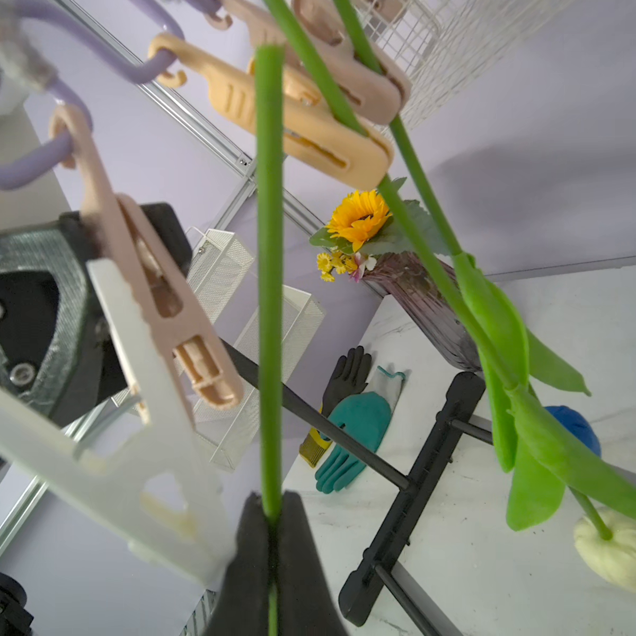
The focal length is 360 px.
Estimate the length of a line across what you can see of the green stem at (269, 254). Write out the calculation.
Actual span ≈ 8.7 cm
Endpoints: (269, 45), (269, 522)
Apparent span = 522 - 45 = 477 px
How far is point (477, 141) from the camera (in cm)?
41.7
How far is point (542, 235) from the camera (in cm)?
46.3
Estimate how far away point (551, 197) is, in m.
0.414
